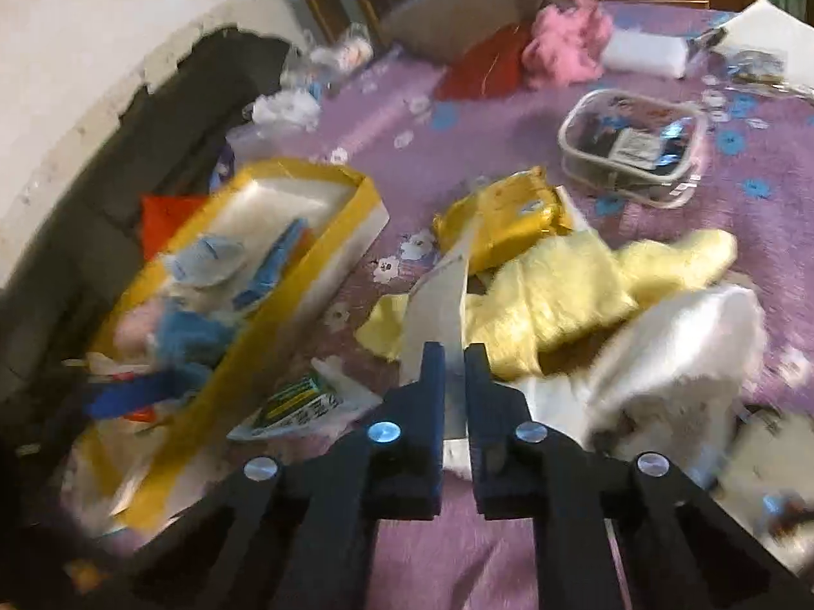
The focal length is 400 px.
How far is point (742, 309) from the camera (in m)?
0.11
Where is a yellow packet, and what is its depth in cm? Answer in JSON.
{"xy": [516, 211], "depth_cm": 21.1}
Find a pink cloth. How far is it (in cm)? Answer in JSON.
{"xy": [569, 39], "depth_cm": 34.6}
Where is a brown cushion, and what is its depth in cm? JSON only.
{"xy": [458, 13], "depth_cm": 41.0}
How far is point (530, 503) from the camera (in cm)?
6.5
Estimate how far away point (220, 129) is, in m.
1.06
